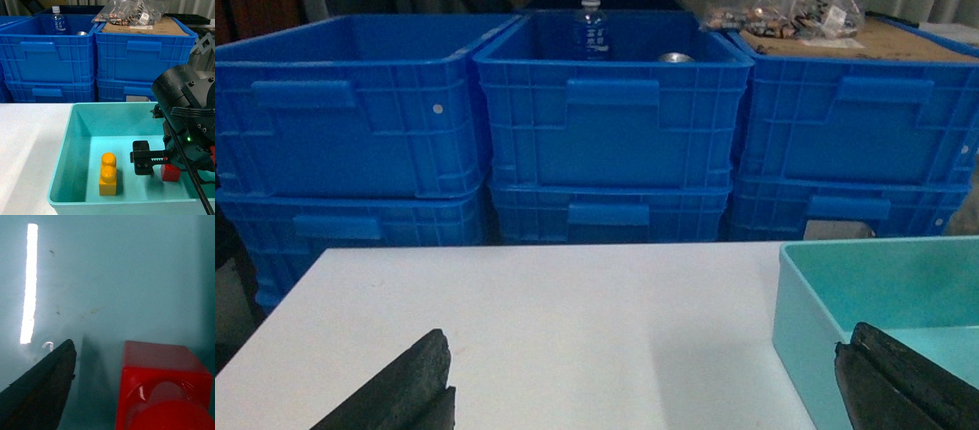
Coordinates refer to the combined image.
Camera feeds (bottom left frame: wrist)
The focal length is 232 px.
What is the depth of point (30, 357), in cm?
11.0
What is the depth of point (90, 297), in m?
0.112
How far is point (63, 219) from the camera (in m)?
0.110
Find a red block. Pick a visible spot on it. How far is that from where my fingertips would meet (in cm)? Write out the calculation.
Where the fingertips would meet: pixel (162, 350), depth ~ 10.1 cm
Red block: pixel (162, 383), depth ~ 7.7 cm
Forward = object depth - fingertip depth = 7.7 - 10.1 = -2.4 cm
Right of the fingertips ~ -0.2 cm
Down from the fingertips ~ 0.6 cm
Straight-line distance = sqrt(forward**2 + right**2 + down**2) = sqrt((-2.4)**2 + (-0.2)**2 + 0.6**2) = 2.5 cm
